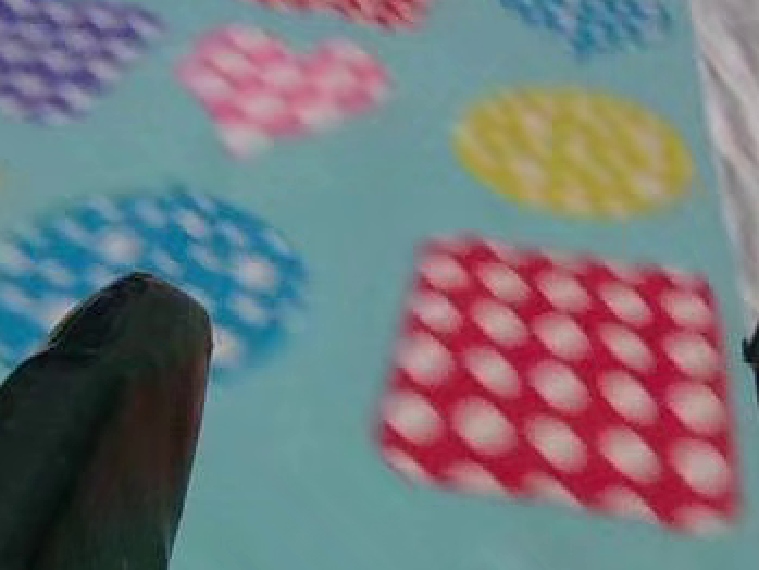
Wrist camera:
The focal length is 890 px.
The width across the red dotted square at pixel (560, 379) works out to 13.6 cm.
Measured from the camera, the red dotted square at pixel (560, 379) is 35.8 cm away.
